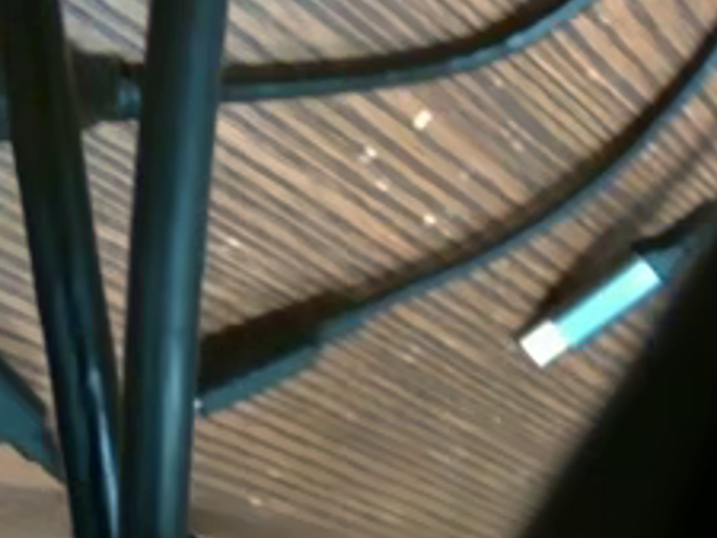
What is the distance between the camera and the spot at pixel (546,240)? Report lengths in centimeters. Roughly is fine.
21 centimeters.
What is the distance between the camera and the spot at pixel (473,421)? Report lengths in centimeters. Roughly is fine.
23 centimeters.
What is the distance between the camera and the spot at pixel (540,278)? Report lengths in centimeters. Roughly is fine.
22 centimeters.
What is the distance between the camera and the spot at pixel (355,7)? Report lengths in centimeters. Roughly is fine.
17 centimeters.
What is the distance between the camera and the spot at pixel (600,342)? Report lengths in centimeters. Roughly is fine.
24 centimeters.
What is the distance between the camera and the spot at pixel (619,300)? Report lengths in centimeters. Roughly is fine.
23 centimeters.
